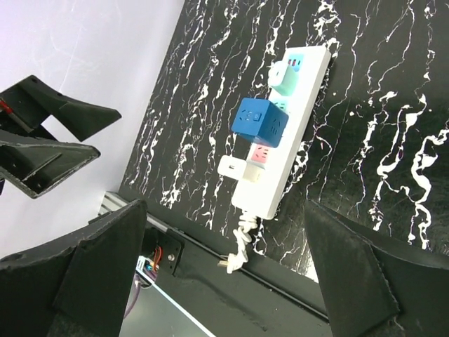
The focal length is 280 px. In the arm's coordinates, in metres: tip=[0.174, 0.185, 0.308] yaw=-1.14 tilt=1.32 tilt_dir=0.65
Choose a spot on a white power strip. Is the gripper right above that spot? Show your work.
White power strip: pixel (257, 196)
Spot straight below the gripper: (370, 246)
Gap right in the picture ≈ -0.151 m
Gap up in the picture ≈ 0.088 m
Picture right, in the arm's axes = (cos(yaw), sin(yaw)) = (cos(-1.14), sin(-1.14)) = (0.418, -0.909)
Picture up, in the arm's axes = (-sin(yaw), cos(yaw)) = (0.909, 0.418)
Move = gap right · picture right + gap up · picture up = -0.151 · (0.418, -0.909) + 0.088 · (0.909, 0.418) = (0.017, 0.174) m
New position = tip + move = (0.174, 0.185) + (0.017, 0.174) = (0.191, 0.359) m
Distance to move = √(0.017² + 0.174²) = 0.175 m
Lined up (within 0.02 m)? 0.175 ≥ 0.02, so no
